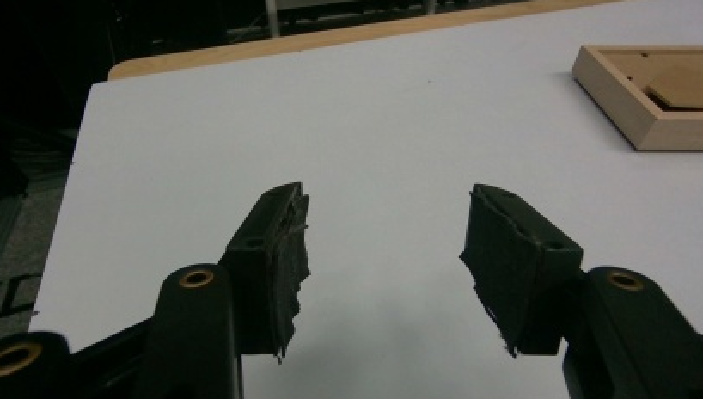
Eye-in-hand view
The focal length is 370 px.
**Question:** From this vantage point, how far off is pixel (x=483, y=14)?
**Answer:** Approximately 20.7 inches

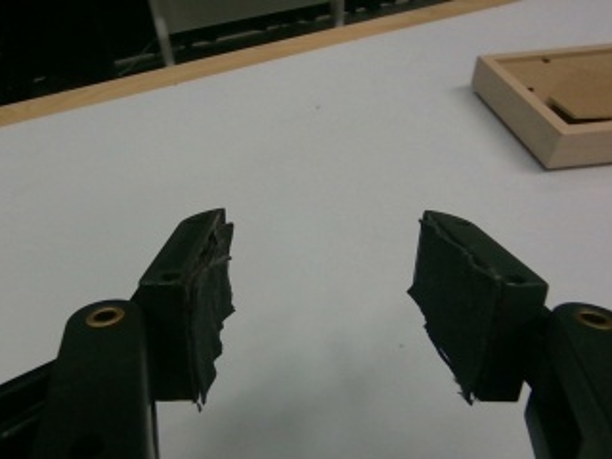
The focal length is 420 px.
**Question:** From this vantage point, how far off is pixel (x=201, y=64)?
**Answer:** Approximately 18.6 inches

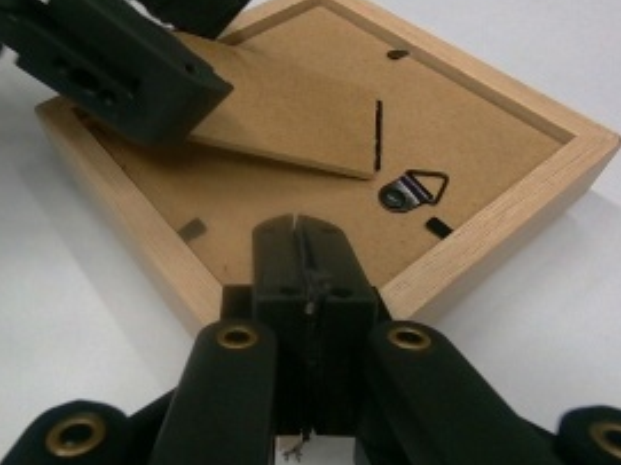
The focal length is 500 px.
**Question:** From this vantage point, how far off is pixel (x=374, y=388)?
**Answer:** Approximately 2.8 inches

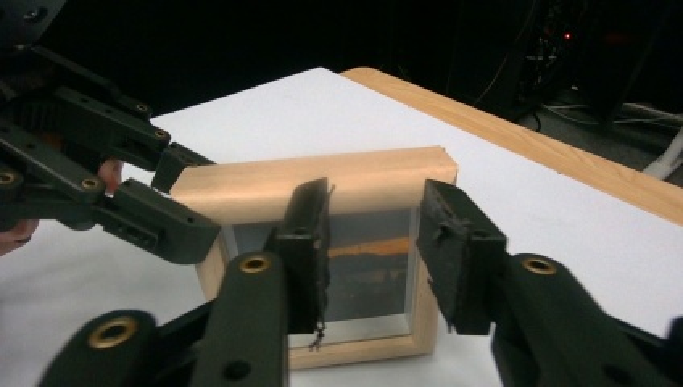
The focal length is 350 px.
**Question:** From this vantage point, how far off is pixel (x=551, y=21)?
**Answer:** Approximately 57.7 inches

